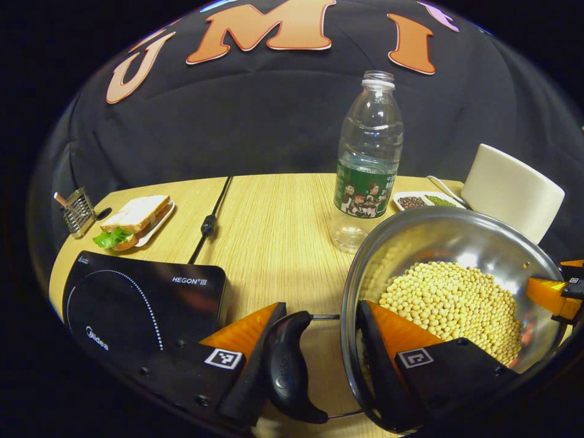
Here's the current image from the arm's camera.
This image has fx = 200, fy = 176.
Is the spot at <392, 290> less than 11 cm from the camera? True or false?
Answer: false
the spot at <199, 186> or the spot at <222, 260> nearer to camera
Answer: the spot at <222, 260>
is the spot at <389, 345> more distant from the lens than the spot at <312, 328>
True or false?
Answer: false
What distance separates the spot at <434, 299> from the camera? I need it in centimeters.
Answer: ~14.1 cm
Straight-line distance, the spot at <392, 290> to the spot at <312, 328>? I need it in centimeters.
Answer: ~9.1 cm
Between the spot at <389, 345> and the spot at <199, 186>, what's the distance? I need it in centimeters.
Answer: ~46.6 cm
